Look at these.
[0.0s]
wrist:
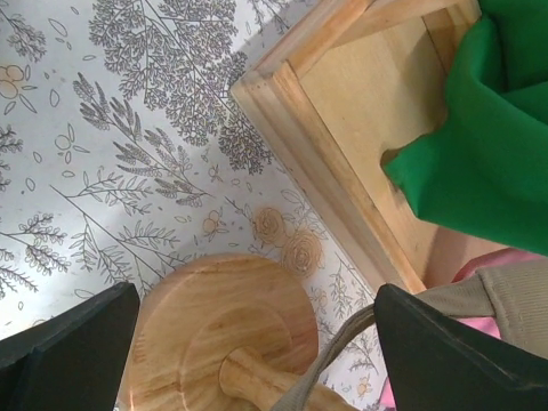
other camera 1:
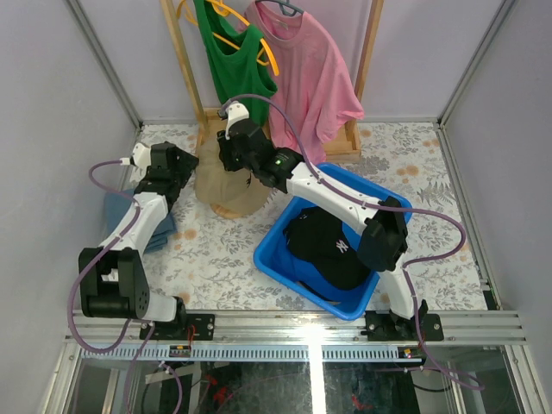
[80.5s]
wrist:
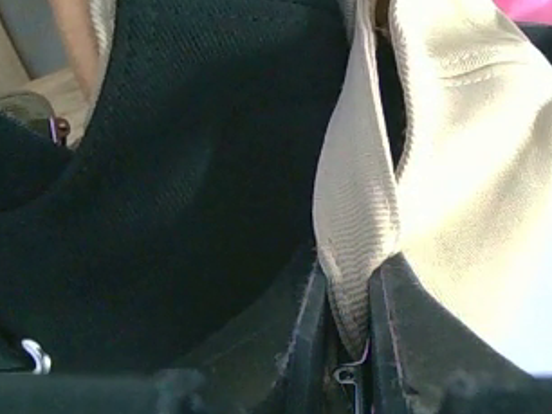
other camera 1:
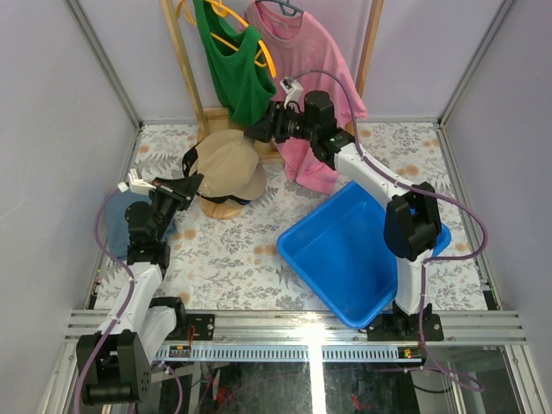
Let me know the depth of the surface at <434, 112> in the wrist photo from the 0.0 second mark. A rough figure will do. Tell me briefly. Roughly 453 millimeters.
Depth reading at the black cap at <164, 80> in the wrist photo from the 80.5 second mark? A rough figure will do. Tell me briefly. 153 millimeters.
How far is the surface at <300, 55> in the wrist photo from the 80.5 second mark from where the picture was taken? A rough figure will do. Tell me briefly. 166 millimeters.
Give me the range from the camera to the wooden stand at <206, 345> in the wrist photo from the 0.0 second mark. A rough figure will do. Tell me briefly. Approximately 275 millimeters.
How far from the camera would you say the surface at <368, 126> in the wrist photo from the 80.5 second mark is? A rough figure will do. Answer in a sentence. The surface at <368, 126> in the wrist photo from the 80.5 second mark sits about 141 millimeters away.
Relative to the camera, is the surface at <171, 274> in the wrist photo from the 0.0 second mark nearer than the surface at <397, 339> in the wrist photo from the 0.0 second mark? No
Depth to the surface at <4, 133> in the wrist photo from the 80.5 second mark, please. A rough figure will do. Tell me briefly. Around 153 millimeters.
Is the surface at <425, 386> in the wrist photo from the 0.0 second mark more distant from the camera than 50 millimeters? Yes
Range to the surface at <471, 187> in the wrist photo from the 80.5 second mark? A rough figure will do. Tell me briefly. 165 millimeters or so.
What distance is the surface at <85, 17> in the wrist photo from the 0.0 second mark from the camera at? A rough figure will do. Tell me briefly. Around 255 millimeters.
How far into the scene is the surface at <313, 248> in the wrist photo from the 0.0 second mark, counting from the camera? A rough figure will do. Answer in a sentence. Its depth is about 365 millimeters.
